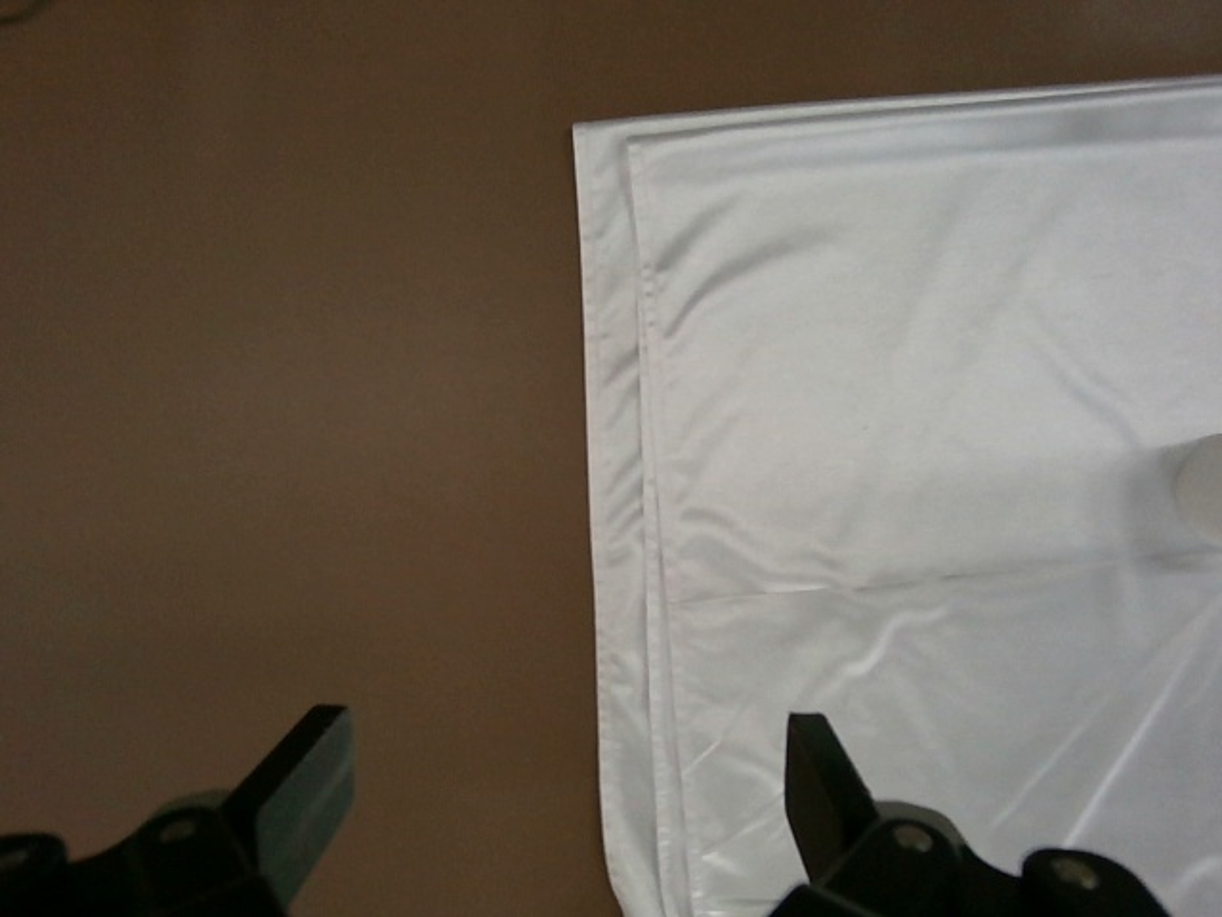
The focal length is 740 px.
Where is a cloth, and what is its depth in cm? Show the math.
Position in the image: (905, 335)
Opposite edges: (590, 498), (1171, 498)
Apparent size = 1171 − 590 = 581 px
Physical size ≈ 43.6 cm
Distance = focal length × physical size ÷ apparent size = 740 × 43.6 ÷ 581 = 55.5 cm
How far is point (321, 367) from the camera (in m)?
0.58
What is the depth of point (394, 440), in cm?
58.2
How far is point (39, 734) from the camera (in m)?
0.61
